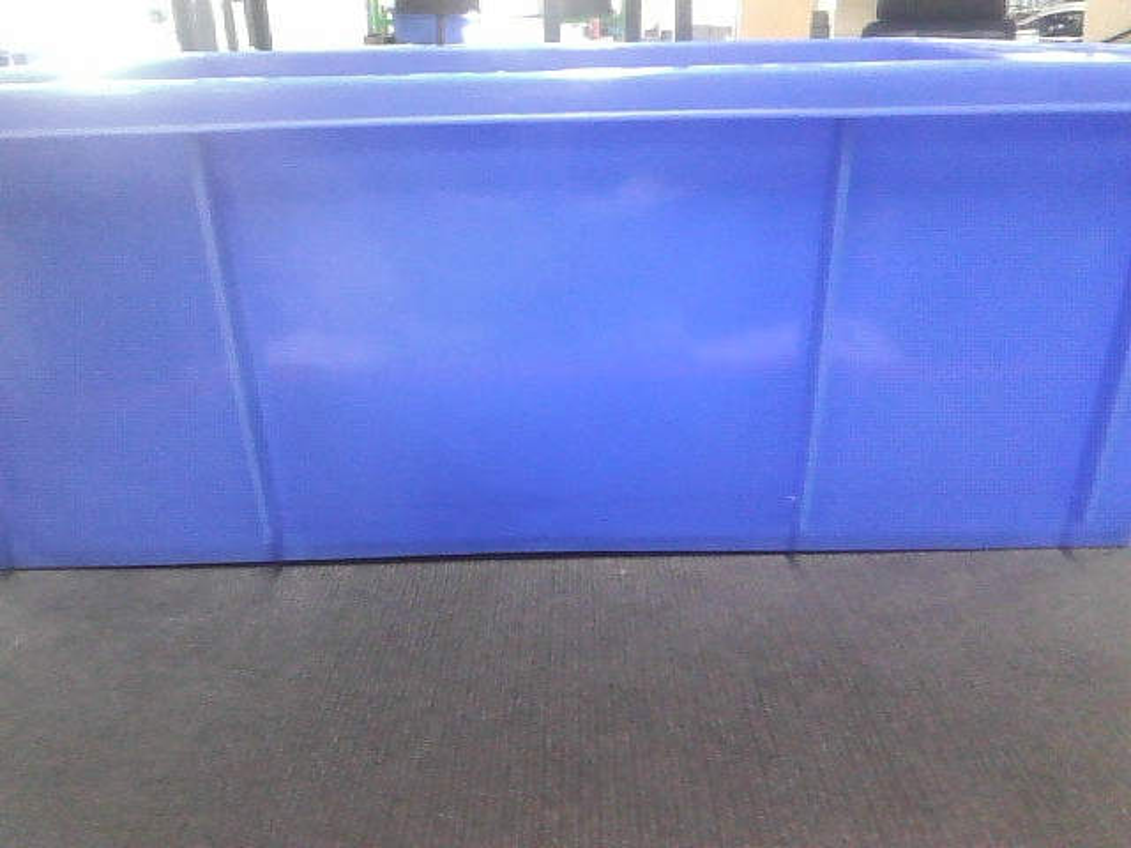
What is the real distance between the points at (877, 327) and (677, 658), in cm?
12.9
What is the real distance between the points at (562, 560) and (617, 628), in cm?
4.4
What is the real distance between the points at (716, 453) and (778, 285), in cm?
6.3
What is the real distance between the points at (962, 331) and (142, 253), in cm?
27.2
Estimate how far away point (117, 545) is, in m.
0.325
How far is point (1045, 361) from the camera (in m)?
0.297
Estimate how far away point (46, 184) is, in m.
0.272
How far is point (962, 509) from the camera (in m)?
0.320
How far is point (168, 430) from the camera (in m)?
0.308
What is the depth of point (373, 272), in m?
0.279
